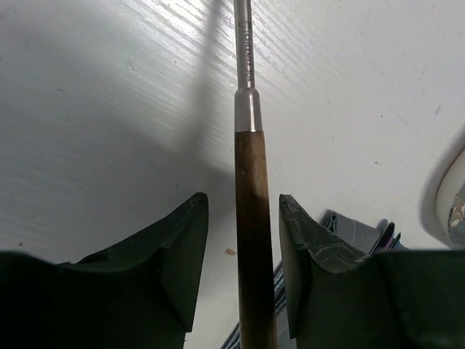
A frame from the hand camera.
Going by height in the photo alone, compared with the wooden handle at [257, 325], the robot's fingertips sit higher.
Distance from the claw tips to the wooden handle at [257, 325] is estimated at 55mm.
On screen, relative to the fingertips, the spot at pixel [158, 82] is higher.
